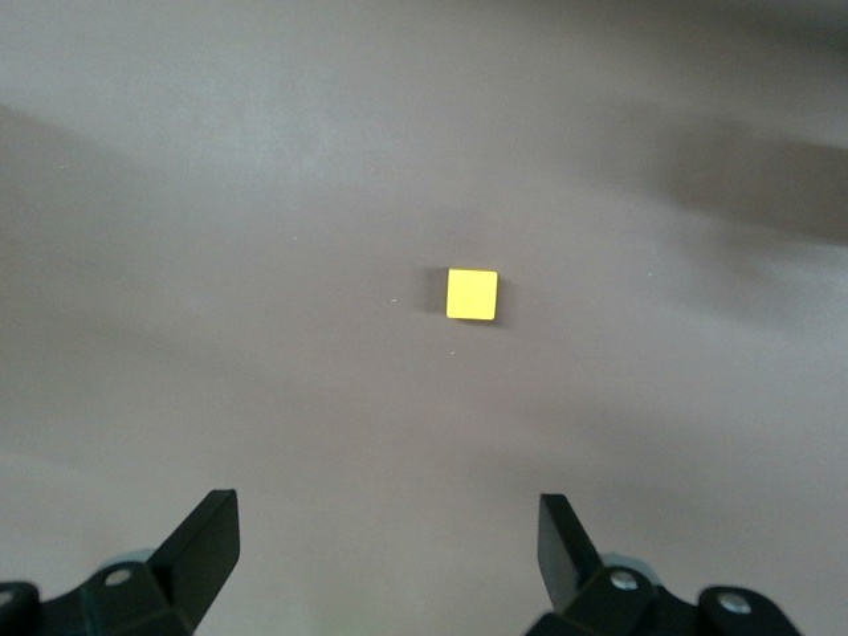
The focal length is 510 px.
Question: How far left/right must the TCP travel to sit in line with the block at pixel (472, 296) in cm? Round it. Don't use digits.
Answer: right: six centimetres

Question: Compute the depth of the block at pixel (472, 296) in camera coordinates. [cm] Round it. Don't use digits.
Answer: fifty-two centimetres

